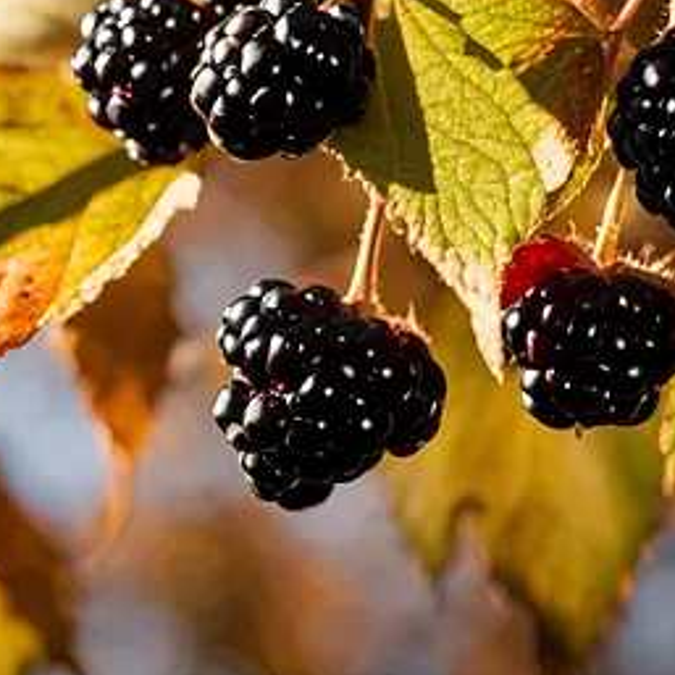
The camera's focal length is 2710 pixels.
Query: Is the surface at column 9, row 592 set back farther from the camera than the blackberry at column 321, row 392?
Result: Yes.
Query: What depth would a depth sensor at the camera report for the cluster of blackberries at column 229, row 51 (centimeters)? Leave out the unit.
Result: 27.7
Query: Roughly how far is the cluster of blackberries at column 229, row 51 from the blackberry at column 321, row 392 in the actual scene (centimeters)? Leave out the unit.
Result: 3.9
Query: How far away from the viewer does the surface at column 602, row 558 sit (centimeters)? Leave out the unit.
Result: 38.3
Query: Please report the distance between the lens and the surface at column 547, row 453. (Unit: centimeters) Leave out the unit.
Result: 39.0
